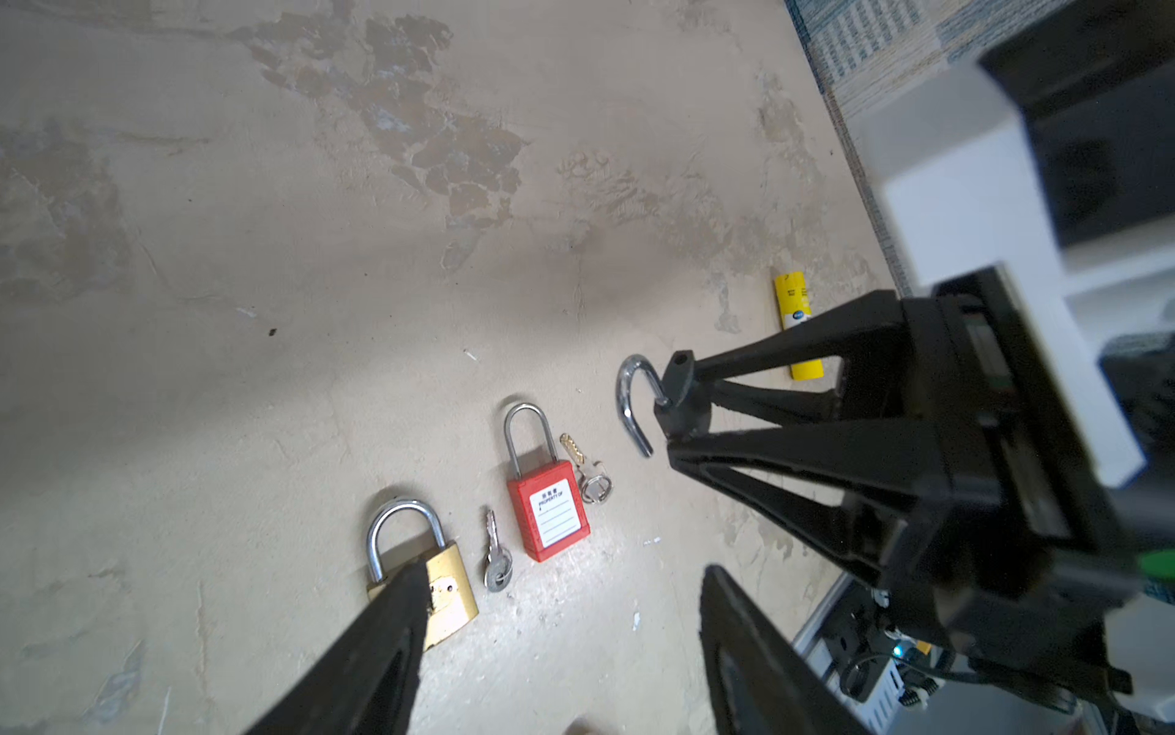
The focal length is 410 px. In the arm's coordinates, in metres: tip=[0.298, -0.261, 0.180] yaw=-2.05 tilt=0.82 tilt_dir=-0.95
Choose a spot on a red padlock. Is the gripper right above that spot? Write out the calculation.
Red padlock: at (548, 515)
Where the gripper would land: (437, 520)
Offset right in the picture ≈ 0.064 m
Offset up in the picture ≈ 0.001 m
Picture right, in the arm's axes = (cos(yaw), sin(yaw)) = (cos(-2.05), sin(-2.05)) = (-0.461, -0.887)
Picture up, in the arm's axes = (-sin(yaw), cos(yaw)) = (0.887, -0.461)
Move = offset right × picture right + offset up × picture up = 0.064 × (-0.461, -0.887) + 0.001 × (0.887, -0.461) = (-0.029, -0.057) m
Target = tip + move = (0.298, -0.261) + (-0.029, -0.057) = (0.269, -0.318) m
Length of the move = √((-0.029)² + (-0.057)²) = 0.064 m
Lined up (within 0.02 m)? 0.064 ≥ 0.02, so no
